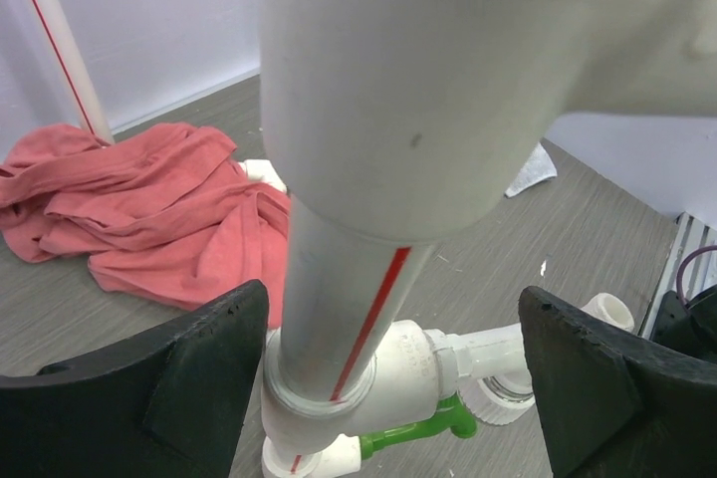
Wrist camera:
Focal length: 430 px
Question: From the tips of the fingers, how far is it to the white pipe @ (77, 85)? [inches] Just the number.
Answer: 17.1

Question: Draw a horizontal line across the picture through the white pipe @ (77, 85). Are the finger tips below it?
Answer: yes

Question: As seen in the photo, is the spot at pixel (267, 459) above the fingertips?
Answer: no

